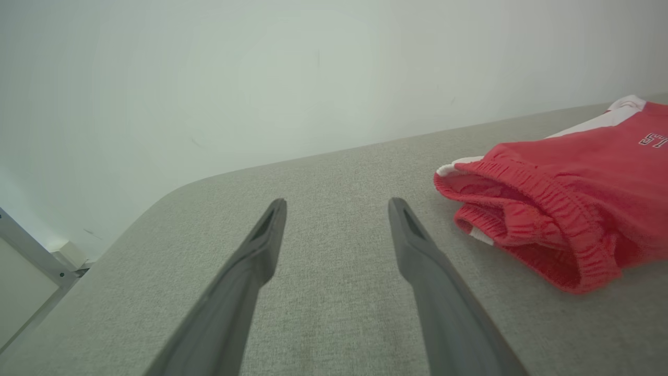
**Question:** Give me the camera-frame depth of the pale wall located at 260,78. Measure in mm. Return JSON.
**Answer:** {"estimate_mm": 524}

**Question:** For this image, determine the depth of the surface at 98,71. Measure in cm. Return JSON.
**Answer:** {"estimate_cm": 51.2}

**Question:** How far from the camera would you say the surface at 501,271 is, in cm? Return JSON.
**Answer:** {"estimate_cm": 17.8}

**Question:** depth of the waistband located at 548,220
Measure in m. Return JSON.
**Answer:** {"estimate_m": 0.145}

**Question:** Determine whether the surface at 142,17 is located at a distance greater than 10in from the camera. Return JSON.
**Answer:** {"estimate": true}

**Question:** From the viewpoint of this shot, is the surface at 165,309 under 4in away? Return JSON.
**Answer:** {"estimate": false}

